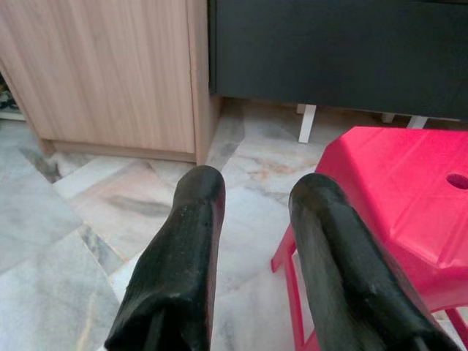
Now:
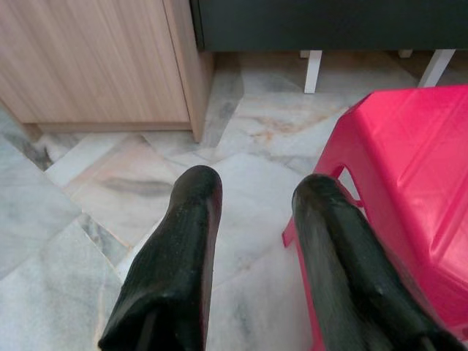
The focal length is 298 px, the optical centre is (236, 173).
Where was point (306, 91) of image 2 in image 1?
[300, 140]
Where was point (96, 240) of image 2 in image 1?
[93, 250]
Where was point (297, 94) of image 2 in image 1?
[292, 142]
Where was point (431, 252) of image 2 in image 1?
[393, 232]
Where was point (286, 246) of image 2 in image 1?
[274, 271]
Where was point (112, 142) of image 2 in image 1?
[120, 165]
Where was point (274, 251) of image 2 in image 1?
[262, 275]
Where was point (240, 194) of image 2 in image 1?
[234, 222]
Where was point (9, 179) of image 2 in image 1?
[17, 187]
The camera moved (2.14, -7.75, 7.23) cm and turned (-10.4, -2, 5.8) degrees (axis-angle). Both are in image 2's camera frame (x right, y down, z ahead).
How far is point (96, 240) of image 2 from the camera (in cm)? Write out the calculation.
In image 1: (93, 250)
Lens distortion: small
Corrected for the turn = (93, 250) rotated by (10.4, 2, -5.8) degrees = (115, 206)
Disparity in y = 206 - 240 = -34 px
Pixels from centre = 206 - 173 = 33 px
Depth = (focal length * move down - pixels from centre * move ahead) / disparity = (298 * (-7.75) - 33 * 7.23) / (-34) = (-2309.5 - 238.59) / (-34) = -2548.09 / (-34) = 74.9 cm
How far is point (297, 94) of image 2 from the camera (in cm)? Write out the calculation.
In image 1: (292, 142)
Lens distortion: small
Corrected for the turn = (292, 142) rotated by (10.4, 2, -5.8) degrees = (299, 79)
Disparity in y = 79 - 94 = -15 px
Pixels from centre = 79 - 173 = -94 px
Depth = (focal length * move down - pixels from centre * move ahead) / disparity = (298 * (-7.75) - (-94) * 7.23) / (-15) = (-2309.5 - (-679.62)) / (-15) = -1629.88 / (-15) = 108.7 cm
